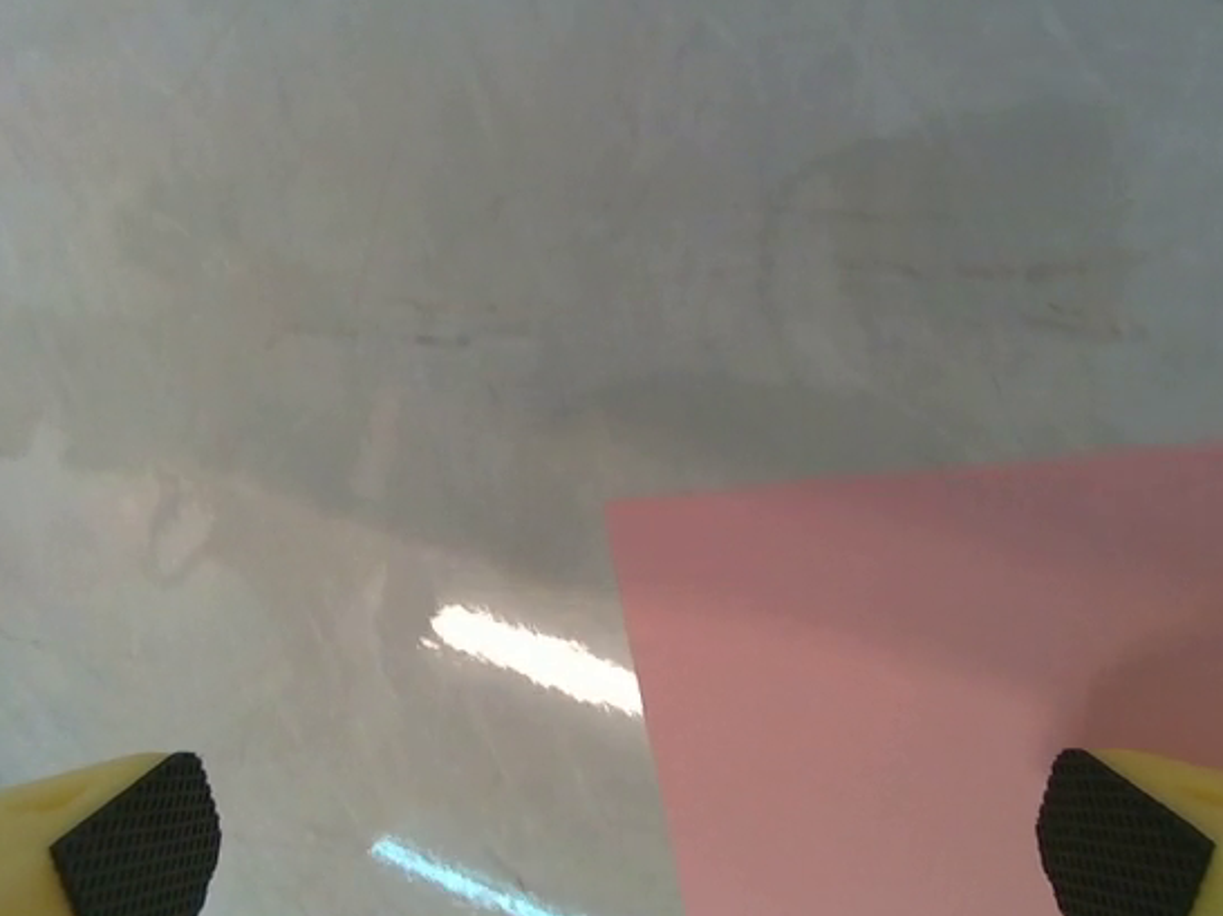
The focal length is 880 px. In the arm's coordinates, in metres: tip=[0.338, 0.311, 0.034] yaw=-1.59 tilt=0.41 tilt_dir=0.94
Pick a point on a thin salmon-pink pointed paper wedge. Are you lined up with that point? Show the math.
Thin salmon-pink pointed paper wedge: pixel (870, 657)
Where the gripper would land: (682, 700)
Gap right in the picture ≈ 0.023 m
Gap up in the picture ≈ 0.009 m
Picture right, in the arm's axes = (cos(yaw), sin(yaw)) = (cos(-1.59), sin(-1.59)) = (-0.019, -1.000)
Picture up, in the arm's axes = (-sin(yaw), cos(yaw)) = (1.000, -0.019)
Move = gap right * picture right + gap up * picture up = 0.023 * (-0.019, -1.000) + 0.009 * (1.000, -0.019) = (0.009, -0.023) m
Goal = tip + move = (0.338, 0.311) + (0.009, -0.023) = (0.347, 0.288) m
Distance to move = sqrt(0.009^2 + (-0.023)^2) = 0.025 m
Lined up (within 0.02 m)? 0.025 >= 0.02, so no
